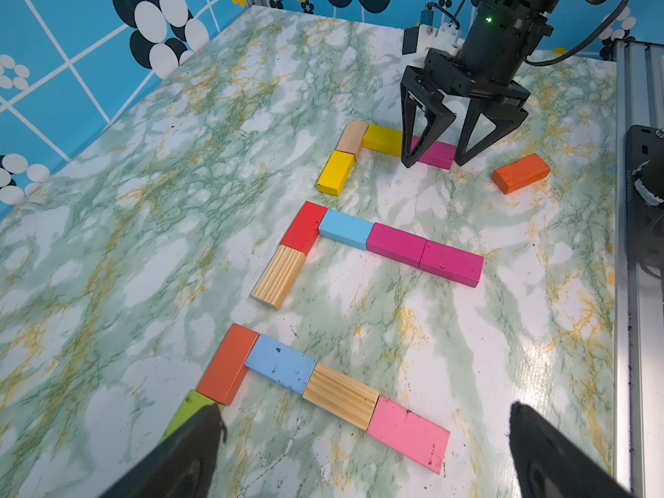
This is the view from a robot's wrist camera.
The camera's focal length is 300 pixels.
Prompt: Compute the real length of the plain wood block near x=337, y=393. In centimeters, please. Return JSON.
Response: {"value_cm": 6}

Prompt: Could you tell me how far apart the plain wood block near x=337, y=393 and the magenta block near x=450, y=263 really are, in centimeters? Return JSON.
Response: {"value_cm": 16}

